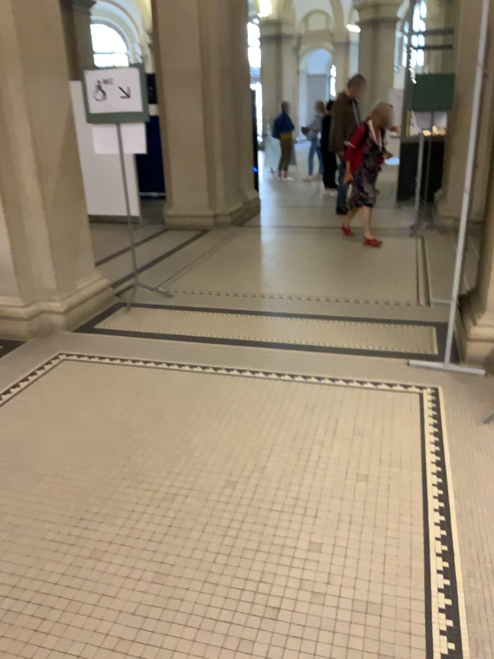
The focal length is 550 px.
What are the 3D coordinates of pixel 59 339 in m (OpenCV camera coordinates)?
(-1.34, 0.09, 3.91)

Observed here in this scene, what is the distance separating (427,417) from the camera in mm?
2773

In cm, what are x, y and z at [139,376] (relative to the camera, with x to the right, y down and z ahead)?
(-66, 29, 333)

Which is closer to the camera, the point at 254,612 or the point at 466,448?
the point at 254,612

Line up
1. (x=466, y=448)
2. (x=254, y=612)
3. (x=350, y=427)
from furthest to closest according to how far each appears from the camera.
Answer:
(x=350, y=427), (x=466, y=448), (x=254, y=612)

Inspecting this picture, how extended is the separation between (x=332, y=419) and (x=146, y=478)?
0.97 m

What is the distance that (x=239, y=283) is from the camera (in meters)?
4.95

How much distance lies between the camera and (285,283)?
16.1ft

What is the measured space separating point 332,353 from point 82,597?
221cm

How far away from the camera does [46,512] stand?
2195 millimetres

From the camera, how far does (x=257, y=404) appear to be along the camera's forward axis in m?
2.97

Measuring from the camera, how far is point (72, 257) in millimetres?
4234

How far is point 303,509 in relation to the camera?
216cm

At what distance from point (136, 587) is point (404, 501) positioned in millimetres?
1060

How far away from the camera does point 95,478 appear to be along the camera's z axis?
2.38 metres

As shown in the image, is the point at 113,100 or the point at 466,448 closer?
the point at 466,448

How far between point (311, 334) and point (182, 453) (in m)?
1.63

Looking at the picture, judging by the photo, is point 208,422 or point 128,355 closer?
point 208,422

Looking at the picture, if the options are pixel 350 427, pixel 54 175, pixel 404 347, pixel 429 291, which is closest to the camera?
pixel 350 427

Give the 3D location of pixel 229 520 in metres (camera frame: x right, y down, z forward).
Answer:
(-0.07, 0.74, 2.12)

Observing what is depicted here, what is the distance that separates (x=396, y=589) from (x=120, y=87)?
3779 mm

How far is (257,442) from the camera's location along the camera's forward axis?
2.61 meters

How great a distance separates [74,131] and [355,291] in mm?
2532
